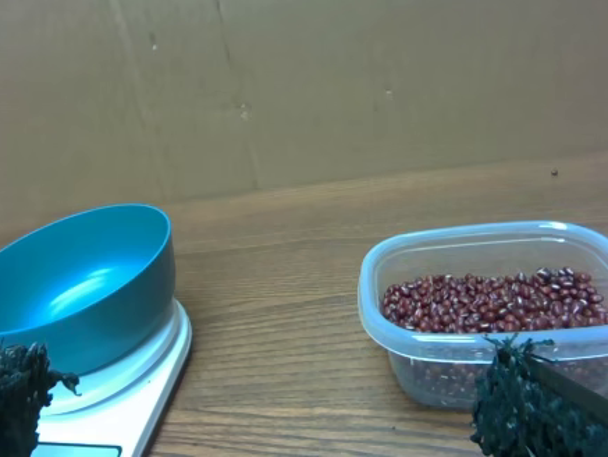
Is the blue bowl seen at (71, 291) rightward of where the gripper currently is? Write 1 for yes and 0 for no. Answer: 0
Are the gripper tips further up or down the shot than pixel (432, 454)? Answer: Up
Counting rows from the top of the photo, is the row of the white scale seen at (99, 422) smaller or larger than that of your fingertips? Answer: Larger
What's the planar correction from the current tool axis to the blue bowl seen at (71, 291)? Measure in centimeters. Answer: Left 18.1 centimeters / down 17.0 centimeters
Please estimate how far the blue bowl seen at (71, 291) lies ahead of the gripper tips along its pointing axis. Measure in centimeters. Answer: Around 26.4 centimeters
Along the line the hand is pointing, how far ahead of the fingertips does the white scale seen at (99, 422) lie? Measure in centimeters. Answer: Around 14.0 centimeters
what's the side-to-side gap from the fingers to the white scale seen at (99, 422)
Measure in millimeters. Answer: Left 115 millimeters
